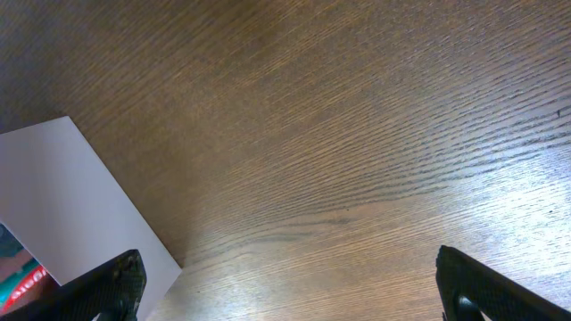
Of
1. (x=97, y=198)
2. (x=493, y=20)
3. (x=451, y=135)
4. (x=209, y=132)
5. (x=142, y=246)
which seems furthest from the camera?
(x=142, y=246)

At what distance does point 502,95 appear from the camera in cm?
17.9

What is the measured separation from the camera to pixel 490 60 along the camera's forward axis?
174 millimetres

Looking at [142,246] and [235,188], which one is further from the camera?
[142,246]

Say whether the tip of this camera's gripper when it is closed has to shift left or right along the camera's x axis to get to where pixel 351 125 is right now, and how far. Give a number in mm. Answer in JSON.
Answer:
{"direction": "right", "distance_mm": 49}

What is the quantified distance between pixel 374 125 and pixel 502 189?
0.101 metres

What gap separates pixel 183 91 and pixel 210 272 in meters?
0.190

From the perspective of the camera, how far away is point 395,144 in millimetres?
207

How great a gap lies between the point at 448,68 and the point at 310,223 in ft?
0.508

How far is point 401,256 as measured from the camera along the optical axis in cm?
24.3

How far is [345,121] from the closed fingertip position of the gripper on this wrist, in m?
0.138

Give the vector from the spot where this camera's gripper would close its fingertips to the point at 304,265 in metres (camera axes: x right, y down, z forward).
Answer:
(0.021, 0.065, 0.177)

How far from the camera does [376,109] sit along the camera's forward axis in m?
0.200

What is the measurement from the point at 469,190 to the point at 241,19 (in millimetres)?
202

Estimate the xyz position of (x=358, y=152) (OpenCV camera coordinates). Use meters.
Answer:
(0.056, -0.005, 0.216)

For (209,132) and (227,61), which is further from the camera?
(209,132)

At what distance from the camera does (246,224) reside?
10.55 inches

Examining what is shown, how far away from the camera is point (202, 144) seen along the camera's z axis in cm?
24.5

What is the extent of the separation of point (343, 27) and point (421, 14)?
0.151 ft

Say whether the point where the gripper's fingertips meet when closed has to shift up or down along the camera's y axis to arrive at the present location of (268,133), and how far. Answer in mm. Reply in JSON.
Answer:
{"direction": "up", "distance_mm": 55}

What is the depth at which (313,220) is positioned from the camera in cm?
24.9

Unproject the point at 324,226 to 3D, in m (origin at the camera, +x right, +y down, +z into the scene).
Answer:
(0.036, 0.058, 0.249)

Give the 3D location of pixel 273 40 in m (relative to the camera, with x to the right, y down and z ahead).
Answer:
(-0.006, -0.082, 0.198)

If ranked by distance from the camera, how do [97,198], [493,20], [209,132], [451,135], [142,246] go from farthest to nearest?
1. [142,246]
2. [97,198]
3. [209,132]
4. [451,135]
5. [493,20]

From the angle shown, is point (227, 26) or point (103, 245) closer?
point (227, 26)

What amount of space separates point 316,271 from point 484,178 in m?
0.160

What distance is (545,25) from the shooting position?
0.161 m
